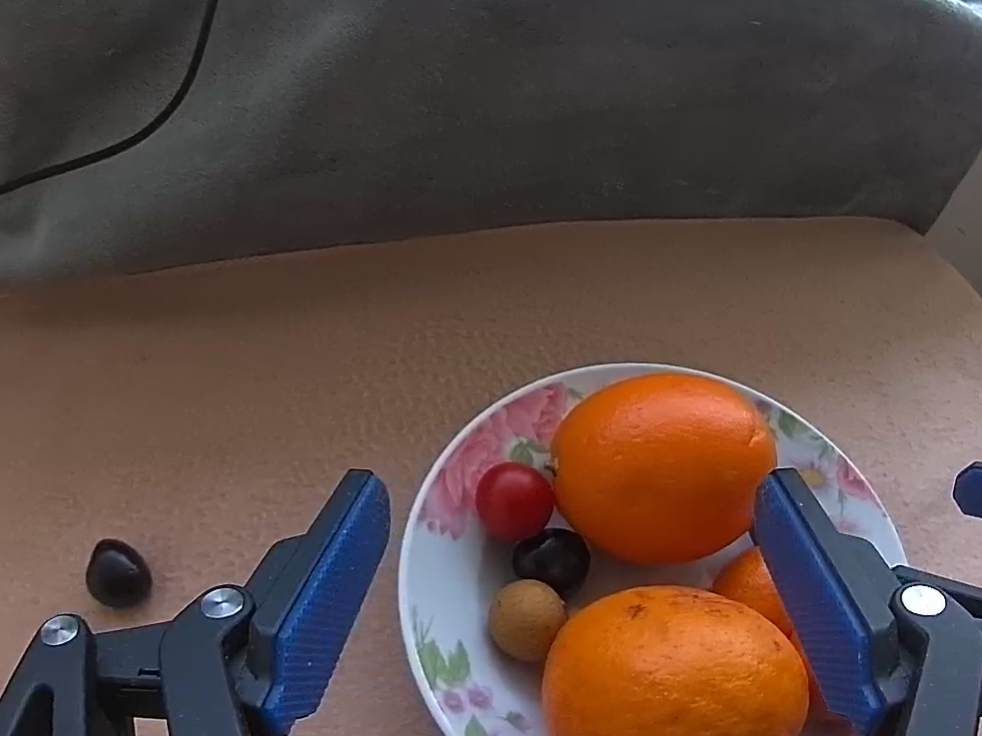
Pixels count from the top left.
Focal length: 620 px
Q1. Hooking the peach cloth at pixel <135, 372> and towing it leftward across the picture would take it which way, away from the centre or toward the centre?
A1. away from the centre

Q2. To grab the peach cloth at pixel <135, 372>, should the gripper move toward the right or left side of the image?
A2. left

